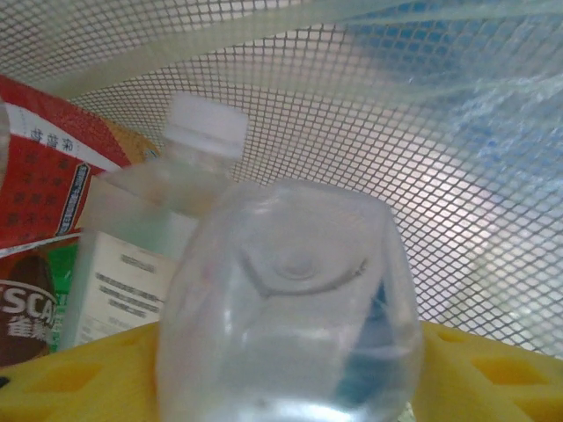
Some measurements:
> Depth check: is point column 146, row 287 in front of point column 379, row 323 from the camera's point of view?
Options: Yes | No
No
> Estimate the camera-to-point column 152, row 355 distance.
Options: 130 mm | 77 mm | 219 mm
77 mm
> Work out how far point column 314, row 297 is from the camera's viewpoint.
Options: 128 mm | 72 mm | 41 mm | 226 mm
72 mm
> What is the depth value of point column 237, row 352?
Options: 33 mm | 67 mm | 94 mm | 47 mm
67 mm
